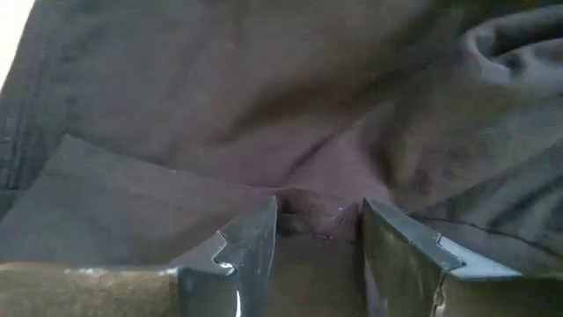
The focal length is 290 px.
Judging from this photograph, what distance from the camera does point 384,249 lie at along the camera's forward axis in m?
0.081

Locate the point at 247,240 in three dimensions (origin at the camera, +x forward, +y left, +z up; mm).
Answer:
(71, 9, -20)

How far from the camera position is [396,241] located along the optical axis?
0.075m

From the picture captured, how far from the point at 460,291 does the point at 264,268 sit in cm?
5.3

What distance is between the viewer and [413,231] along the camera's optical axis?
74 mm

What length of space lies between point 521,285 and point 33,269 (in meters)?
0.065

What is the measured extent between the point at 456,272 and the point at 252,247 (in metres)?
0.044

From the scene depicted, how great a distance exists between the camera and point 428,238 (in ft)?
0.230

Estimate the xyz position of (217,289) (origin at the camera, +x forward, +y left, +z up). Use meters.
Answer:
(0.050, 0.012, -0.022)

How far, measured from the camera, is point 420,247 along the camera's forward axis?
0.065m

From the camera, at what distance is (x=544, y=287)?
3.6cm

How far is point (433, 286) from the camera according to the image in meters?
0.059

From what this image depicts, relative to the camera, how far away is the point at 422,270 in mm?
63

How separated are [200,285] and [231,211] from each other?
8.5 centimetres

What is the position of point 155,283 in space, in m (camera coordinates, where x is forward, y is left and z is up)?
(0.035, 0.016, -0.015)

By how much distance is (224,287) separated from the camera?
53 millimetres

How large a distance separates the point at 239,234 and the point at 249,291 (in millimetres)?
14
